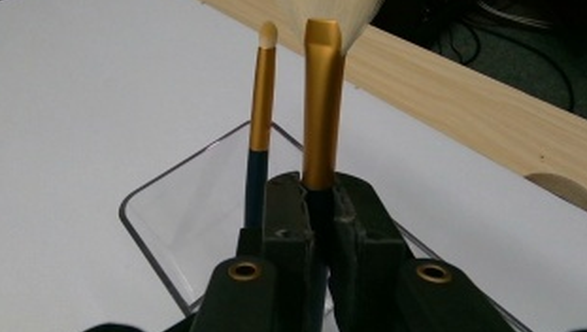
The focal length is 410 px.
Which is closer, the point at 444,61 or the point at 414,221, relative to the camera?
the point at 414,221

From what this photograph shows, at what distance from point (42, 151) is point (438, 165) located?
0.911 feet

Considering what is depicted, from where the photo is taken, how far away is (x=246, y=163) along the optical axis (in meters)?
0.159

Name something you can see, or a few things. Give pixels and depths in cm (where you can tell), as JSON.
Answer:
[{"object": "wooden strip", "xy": [480, 108], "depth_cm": 32.0}, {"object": "broad brush", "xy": [323, 91], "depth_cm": 8.8}, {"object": "clear plastic holder", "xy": [159, 223]}, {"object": "thinner gold-banded brush", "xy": [259, 91], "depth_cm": 13.8}]

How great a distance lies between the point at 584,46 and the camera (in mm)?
1366

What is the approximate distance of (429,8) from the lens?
1377mm

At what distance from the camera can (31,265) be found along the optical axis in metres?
0.232

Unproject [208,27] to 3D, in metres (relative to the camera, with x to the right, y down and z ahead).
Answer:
(-0.079, -0.129, 0.380)

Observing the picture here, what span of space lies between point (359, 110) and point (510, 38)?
1397 millimetres

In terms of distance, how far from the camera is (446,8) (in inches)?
55.40

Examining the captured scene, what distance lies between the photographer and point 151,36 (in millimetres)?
377

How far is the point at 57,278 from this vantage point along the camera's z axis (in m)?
0.225

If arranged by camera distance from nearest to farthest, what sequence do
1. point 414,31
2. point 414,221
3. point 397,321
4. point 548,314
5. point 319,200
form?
point 397,321 < point 319,200 < point 548,314 < point 414,221 < point 414,31

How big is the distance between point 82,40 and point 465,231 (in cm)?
37.0

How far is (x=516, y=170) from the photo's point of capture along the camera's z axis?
0.920 feet

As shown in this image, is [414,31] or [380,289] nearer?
[380,289]

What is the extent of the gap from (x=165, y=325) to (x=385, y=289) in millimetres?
164

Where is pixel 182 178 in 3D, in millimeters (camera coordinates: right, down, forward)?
(-39, 4, 140)
